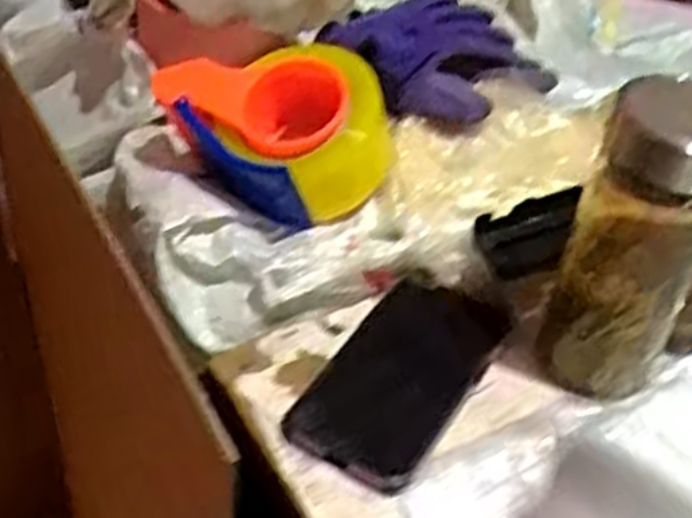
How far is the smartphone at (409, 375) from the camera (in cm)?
61.3
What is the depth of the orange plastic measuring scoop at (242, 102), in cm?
69.3
